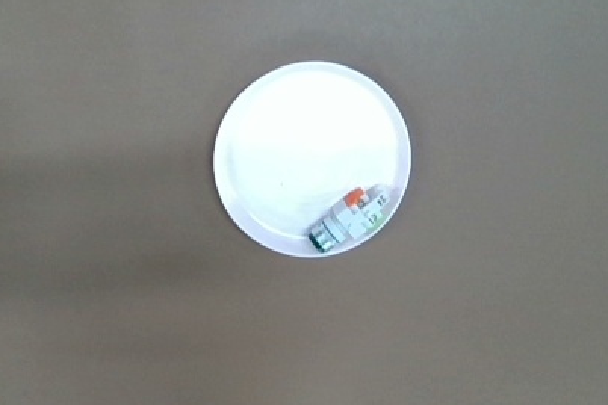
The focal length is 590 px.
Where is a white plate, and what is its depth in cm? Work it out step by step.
Pixel: (315, 132)
Edges: (214, 159), (410, 159)
Size in the image = 410 - 214 = 196 px
True size ~ 18.5 cm
Depth = focal length * true size / size in the image = 590 * 18.5 / 196 = 55.7 cm
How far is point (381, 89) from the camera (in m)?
0.53
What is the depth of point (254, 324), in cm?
61.3
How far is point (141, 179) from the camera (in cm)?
57.8
